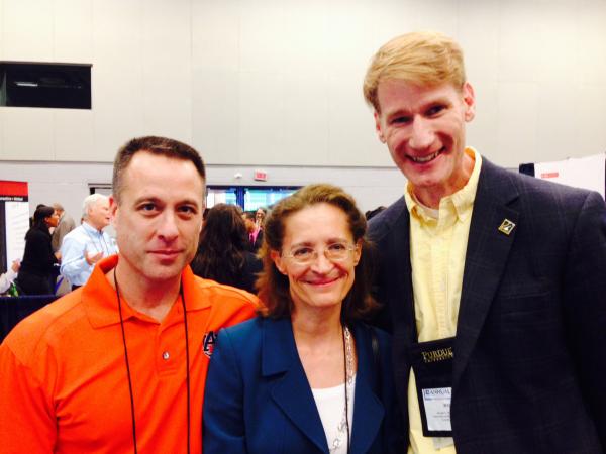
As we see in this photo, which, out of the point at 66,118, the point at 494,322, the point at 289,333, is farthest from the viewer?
the point at 66,118

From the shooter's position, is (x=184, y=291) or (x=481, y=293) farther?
(x=184, y=291)

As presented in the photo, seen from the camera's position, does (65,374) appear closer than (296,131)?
Yes

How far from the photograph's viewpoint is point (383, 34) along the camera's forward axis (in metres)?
11.2

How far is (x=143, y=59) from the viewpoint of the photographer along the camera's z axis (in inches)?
412

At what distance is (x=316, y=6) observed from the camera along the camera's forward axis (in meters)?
11.0

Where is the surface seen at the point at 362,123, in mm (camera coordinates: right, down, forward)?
(1311, -2297, 11281)

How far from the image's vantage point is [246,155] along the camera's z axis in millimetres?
10922

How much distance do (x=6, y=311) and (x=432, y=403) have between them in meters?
4.23

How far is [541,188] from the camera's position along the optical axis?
5.28ft

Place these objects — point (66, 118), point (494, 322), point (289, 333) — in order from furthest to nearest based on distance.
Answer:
point (66, 118), point (289, 333), point (494, 322)

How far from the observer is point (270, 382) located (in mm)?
1733

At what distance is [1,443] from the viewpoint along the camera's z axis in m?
1.57

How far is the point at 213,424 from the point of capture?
166 centimetres

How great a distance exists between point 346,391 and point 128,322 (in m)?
0.78

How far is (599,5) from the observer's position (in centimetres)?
1198

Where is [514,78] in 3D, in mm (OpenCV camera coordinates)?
(4861, -3422, 11680)

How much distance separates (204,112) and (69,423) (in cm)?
968

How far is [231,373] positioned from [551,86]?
40.7ft

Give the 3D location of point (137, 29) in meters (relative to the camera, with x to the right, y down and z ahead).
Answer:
(-3.39, -4.06, 10.45)

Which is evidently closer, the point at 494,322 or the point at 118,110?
the point at 494,322

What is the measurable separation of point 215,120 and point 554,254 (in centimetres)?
988

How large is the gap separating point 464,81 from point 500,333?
0.80m
